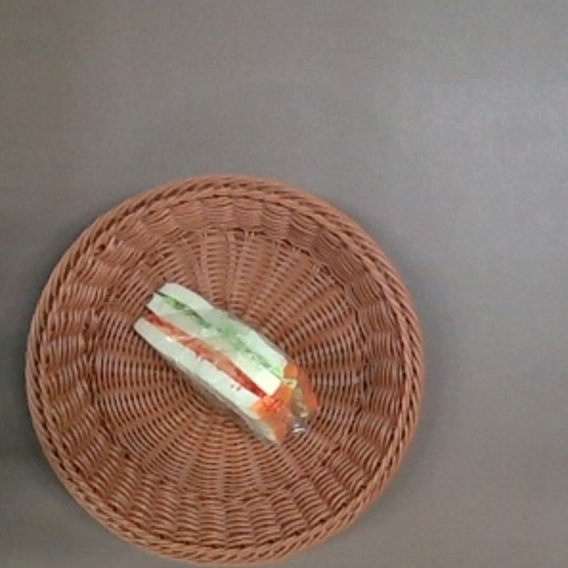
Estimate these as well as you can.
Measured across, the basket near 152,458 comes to 11.5 inches.
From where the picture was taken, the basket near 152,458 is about 23.6 inches away.
